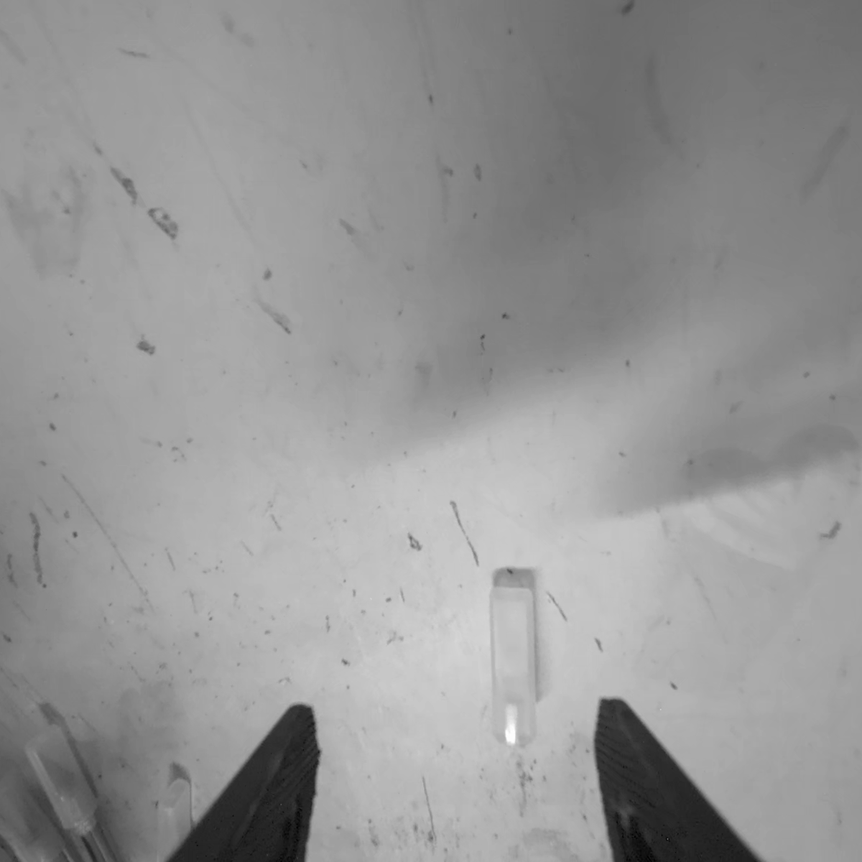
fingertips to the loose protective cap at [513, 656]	5.2 centimetres
